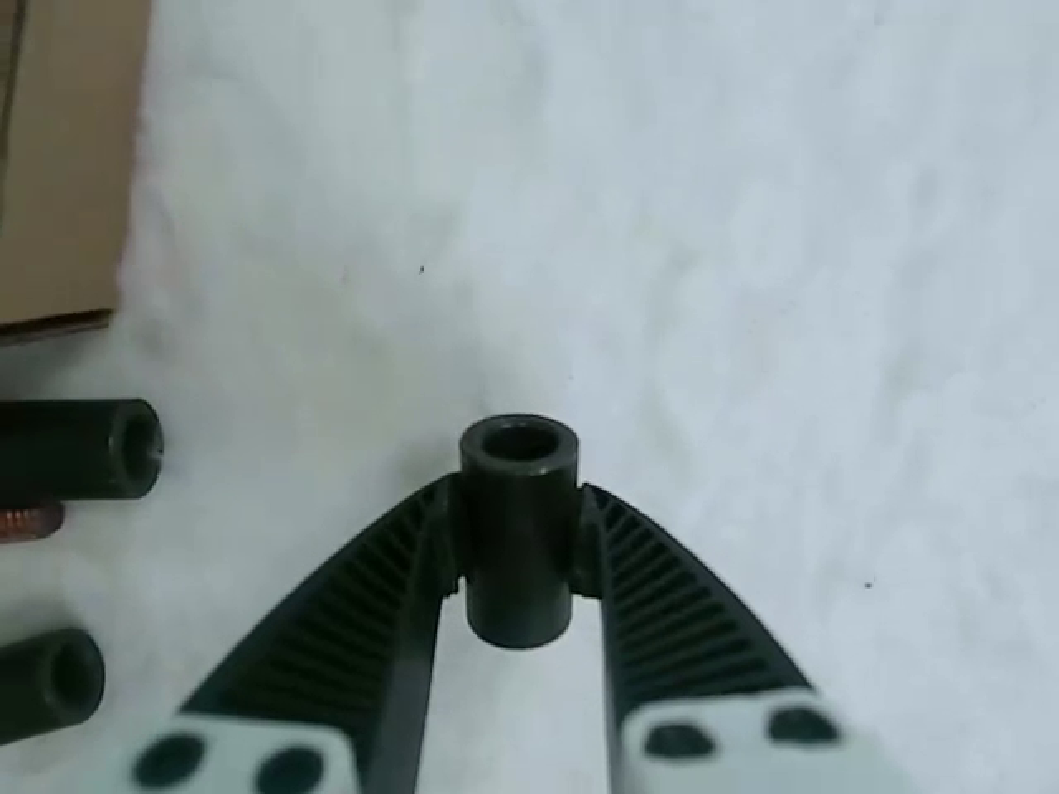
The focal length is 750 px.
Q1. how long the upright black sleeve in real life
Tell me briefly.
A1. The overall length of the upright black sleeve works out to 3.9 cm.

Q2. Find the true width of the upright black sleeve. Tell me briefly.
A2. The real-world width of the upright black sleeve is close to 1.7 cm.

